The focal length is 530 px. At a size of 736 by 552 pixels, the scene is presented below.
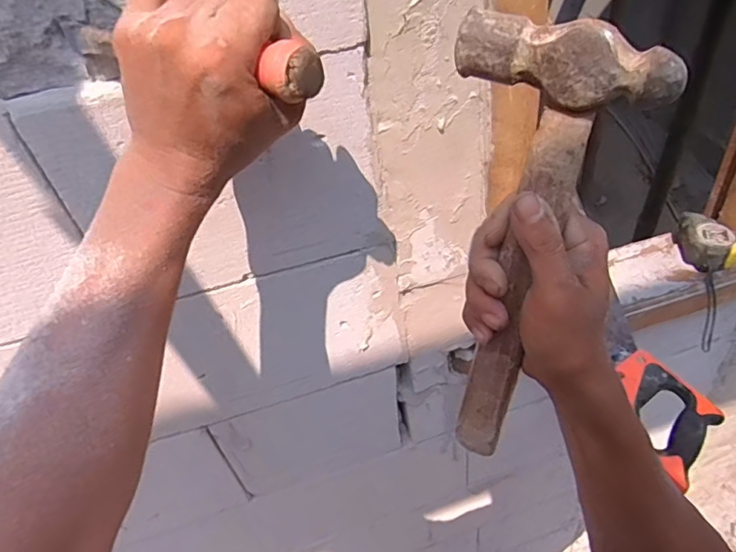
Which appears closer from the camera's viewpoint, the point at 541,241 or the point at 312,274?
the point at 541,241

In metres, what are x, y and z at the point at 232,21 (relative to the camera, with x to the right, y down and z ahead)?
(-0.065, -0.126, 0.269)

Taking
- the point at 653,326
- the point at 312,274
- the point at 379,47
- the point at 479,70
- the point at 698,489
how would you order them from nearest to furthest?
the point at 479,70 → the point at 379,47 → the point at 312,274 → the point at 653,326 → the point at 698,489

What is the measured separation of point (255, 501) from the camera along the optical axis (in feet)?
2.644

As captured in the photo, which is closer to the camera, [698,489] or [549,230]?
[549,230]

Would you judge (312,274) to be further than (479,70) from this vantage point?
Yes

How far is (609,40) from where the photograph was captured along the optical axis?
0.228m

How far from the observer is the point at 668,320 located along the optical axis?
2.668 feet

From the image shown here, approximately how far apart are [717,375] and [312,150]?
0.900 metres

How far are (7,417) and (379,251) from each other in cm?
33.6

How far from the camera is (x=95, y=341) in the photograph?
298 mm

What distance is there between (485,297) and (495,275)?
0.016m

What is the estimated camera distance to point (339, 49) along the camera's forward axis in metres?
0.400

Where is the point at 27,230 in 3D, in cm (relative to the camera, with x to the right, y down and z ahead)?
(-25.6, -3.6, 43.9)

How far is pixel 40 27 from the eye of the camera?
1.207 feet

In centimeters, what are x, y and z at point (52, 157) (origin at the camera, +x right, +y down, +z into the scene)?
(-22.5, -8.7, 41.4)

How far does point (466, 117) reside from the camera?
1.534 ft

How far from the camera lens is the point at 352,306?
1.918 feet

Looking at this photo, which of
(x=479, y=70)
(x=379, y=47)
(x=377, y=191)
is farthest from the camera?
(x=377, y=191)

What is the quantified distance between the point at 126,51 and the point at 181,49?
0.040m

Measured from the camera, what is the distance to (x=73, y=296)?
301 millimetres

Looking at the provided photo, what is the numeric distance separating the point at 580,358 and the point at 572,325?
2.4 cm

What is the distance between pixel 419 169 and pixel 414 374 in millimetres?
307
